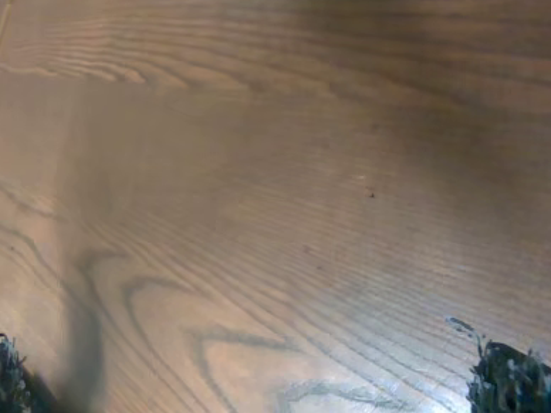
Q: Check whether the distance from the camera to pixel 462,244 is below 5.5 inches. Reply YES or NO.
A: NO
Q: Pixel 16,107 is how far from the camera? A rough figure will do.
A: Looks like 72 centimetres.
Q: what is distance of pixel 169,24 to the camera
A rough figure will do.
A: Close to 49 centimetres.
